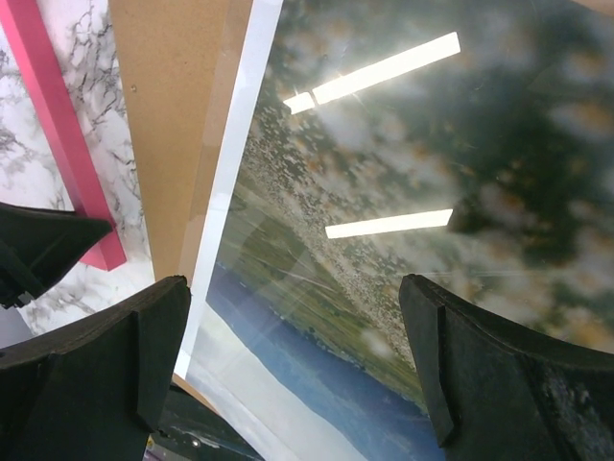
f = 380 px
> Tell me the distance between the camera and pixel <69, 374>.
7.4 centimetres
> Which one is less deep in the scene, pixel <45, 15> or pixel <336, 176>?
pixel <336, 176>
> Which is the more distant of pixel <203, 442> and pixel <468, 228>?
pixel <203, 442>
> camera to pixel <26, 29> distance pls
27.4 centimetres
